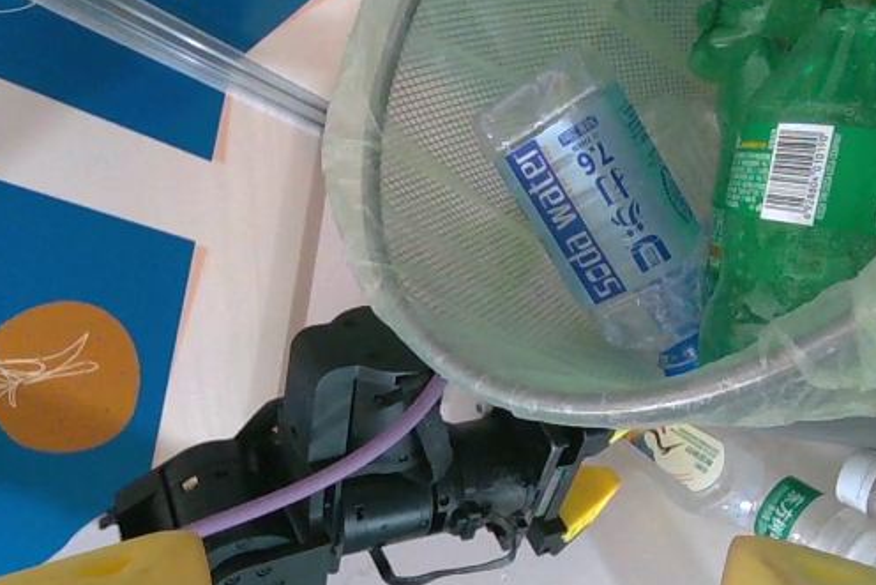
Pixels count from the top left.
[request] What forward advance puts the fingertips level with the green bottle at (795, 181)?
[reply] 15.0 cm.
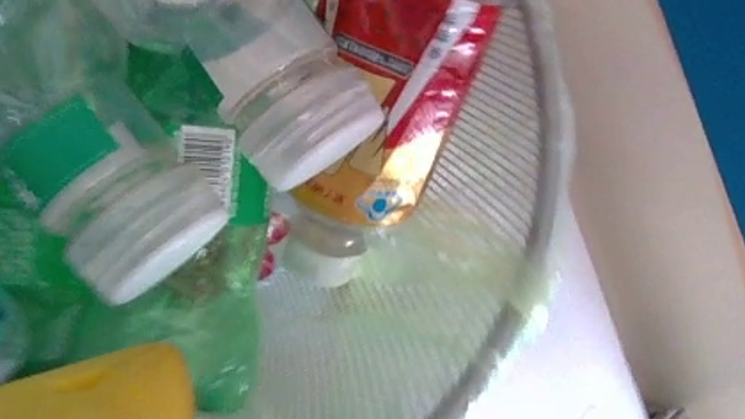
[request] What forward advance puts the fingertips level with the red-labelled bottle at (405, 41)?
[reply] 14.0 cm.
